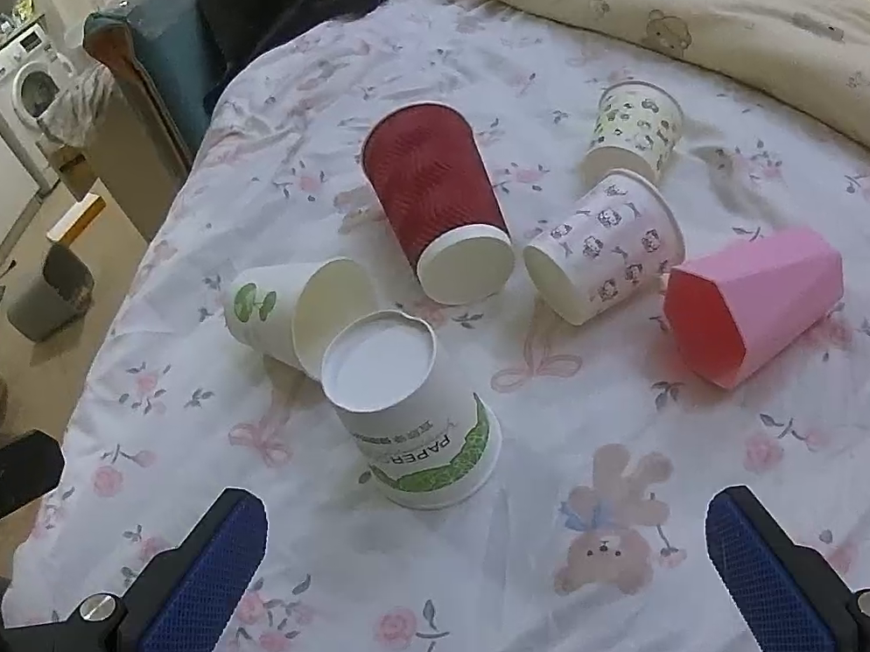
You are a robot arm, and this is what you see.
Would the pink cup @ (738, 304) be left of centre in a horizontally flipped copy of this image?
(a) yes
(b) no
(a)

Is pulling the pink cup @ (738, 304) to the left in the photo a way to move it away from the ribbed red cup @ (422, 162)?
(a) no
(b) yes
(a)

